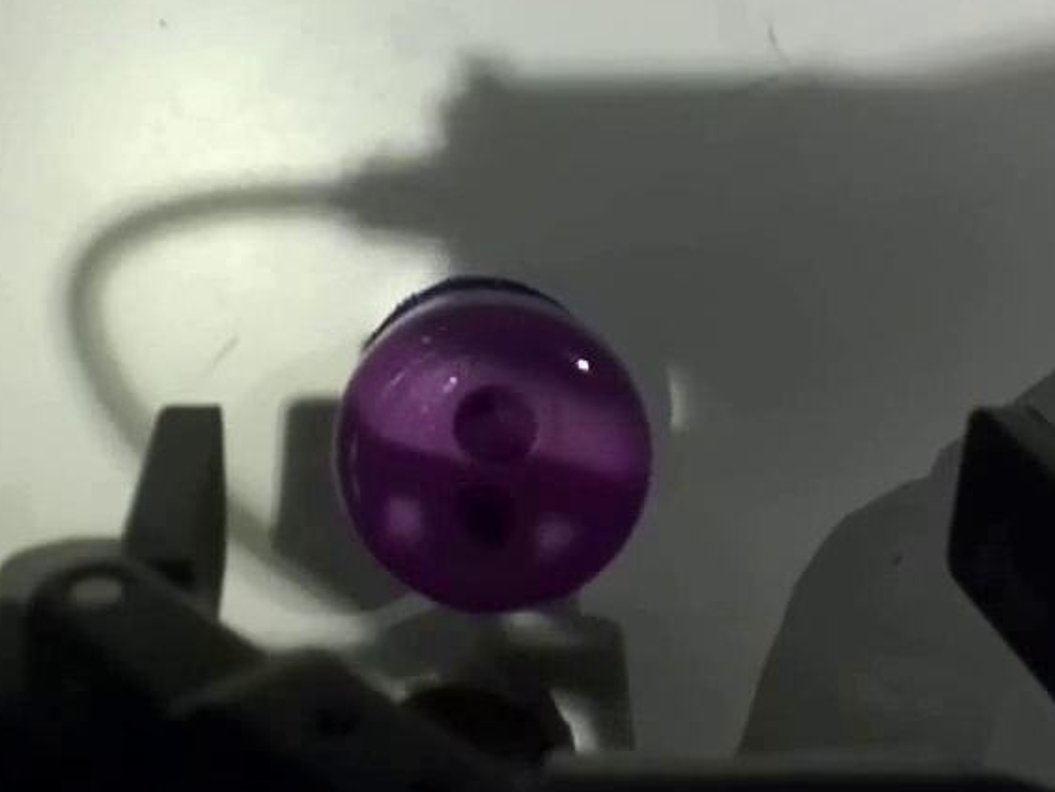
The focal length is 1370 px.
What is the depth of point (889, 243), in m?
0.24
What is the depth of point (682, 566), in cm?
24.8
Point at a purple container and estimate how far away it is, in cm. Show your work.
Pixel: (492, 413)
Endpoints: (367, 345), (613, 558)
Size in the image = √((613 − 367)² + (558 − 345)²) = 325 px
True size ≈ 4.6 cm
Depth = focal length × true size / size in the image = 1370 × 4.6 / 325 = 19.4 cm
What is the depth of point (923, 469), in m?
0.24
